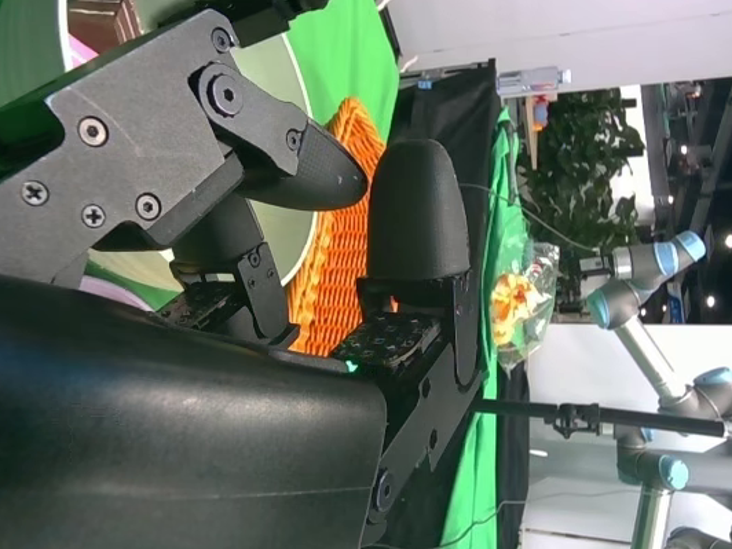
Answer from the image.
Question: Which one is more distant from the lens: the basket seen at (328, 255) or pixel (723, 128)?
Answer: pixel (723, 128)

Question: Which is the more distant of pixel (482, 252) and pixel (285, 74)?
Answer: pixel (482, 252)

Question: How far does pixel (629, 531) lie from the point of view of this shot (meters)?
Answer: 1.63 m

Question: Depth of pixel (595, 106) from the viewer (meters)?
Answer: 4.29 m

